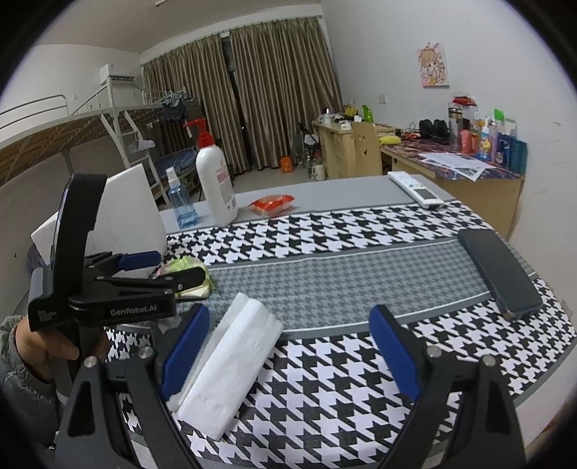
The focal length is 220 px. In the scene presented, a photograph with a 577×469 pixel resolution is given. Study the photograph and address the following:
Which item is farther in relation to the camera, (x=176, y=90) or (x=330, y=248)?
(x=176, y=90)

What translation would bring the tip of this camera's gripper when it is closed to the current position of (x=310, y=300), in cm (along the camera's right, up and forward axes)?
(2.1, -1.9, 8.9)

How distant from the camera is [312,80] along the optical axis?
9.388 feet

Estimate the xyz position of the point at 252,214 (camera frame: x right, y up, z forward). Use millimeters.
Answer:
(-68, 58, 411)

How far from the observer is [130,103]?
2.388m

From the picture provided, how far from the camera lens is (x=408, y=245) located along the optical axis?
0.264m

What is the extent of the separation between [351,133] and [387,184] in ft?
4.409

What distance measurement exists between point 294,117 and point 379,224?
358.4cm

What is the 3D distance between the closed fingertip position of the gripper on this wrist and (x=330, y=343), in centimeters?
7.4

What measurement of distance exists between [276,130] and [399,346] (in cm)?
382.0

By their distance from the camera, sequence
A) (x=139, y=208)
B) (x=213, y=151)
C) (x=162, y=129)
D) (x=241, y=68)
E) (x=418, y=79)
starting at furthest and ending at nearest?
1. (x=162, y=129)
2. (x=241, y=68)
3. (x=418, y=79)
4. (x=213, y=151)
5. (x=139, y=208)

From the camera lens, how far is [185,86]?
2760mm

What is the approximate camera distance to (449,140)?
2.726 ft

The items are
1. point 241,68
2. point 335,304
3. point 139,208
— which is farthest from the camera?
point 241,68

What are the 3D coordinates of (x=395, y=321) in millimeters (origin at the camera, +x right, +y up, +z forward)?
(50, -35, 90)

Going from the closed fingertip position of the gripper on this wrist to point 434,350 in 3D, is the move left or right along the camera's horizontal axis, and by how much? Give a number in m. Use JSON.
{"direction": "right", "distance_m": 0.057}

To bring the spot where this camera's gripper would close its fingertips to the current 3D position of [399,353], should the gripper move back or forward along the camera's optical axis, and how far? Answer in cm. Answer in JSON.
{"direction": "back", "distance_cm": 5.4}

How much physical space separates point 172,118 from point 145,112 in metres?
0.411

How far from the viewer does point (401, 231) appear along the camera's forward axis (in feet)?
0.959

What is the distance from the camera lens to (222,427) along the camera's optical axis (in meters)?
0.113

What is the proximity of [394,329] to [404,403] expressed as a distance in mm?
91

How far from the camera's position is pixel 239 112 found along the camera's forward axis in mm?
3248

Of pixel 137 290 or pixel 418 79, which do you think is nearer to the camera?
pixel 137 290

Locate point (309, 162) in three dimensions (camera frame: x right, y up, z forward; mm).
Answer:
(299, 1165, 2955)

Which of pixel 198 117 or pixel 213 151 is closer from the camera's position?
pixel 213 151

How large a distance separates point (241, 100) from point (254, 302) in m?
3.837

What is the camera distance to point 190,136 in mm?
2965
